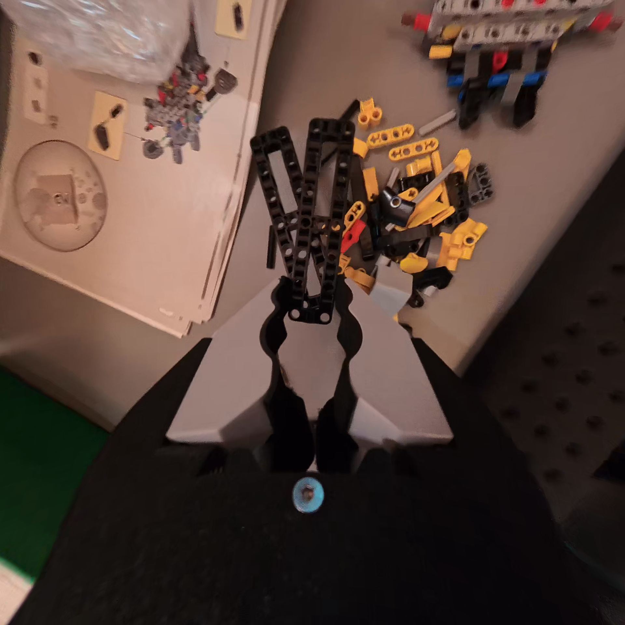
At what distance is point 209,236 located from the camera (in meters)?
0.199

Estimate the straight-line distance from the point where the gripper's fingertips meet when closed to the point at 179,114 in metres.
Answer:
0.159

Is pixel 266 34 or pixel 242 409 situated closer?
pixel 242 409

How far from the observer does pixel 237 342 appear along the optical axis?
93 mm

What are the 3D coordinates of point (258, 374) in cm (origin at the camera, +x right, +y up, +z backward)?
(-1.7, -1.9, -8.0)

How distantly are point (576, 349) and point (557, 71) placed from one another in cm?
17.0

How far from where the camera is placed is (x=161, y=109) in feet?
0.610

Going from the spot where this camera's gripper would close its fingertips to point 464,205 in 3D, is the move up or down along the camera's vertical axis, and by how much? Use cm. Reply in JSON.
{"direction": "up", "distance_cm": 5.4}

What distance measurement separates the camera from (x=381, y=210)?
174 millimetres

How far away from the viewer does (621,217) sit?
0.150 m

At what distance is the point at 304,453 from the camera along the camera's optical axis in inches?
8.39

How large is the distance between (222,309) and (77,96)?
188 mm

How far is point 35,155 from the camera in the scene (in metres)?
0.207

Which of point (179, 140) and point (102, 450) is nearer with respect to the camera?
point (102, 450)

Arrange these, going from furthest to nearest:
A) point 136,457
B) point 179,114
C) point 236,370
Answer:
point 179,114
point 236,370
point 136,457

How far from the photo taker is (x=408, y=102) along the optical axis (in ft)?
0.567

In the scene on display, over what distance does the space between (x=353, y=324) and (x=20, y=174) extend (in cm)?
29.7

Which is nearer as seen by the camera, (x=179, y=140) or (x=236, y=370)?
(x=236, y=370)

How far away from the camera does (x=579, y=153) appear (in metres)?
0.165

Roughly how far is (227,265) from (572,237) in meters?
0.231

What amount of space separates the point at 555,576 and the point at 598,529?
0.299 meters

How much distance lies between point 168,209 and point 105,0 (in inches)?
4.07

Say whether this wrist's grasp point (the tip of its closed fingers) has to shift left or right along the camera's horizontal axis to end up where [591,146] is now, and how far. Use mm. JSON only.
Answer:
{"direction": "right", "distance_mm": 174}

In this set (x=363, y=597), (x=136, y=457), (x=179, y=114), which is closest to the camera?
(x=363, y=597)

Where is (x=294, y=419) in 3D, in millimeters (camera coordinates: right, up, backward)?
(-14, -86, -212)

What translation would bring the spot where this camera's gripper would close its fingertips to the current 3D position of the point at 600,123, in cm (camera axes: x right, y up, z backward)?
(17.7, 10.2, -0.9)

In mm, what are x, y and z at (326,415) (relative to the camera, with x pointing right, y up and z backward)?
(11, -82, -210)
